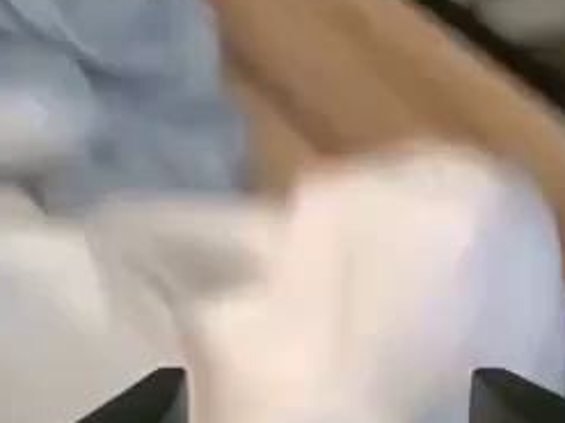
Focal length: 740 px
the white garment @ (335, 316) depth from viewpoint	6.1in
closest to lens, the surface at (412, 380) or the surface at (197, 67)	The surface at (412, 380)
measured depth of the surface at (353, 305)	6.1in
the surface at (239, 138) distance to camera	10.8in
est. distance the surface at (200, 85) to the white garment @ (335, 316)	6.1in
